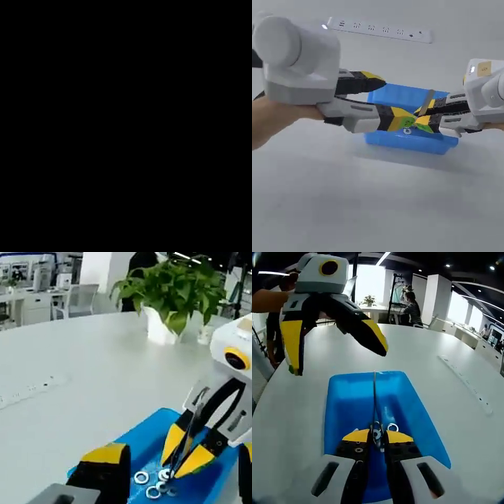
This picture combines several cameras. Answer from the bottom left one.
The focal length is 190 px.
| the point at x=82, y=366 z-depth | 485 mm |
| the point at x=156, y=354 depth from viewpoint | 584 mm |
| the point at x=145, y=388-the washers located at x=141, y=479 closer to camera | the washers located at x=141, y=479 |
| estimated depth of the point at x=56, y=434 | 277 mm |
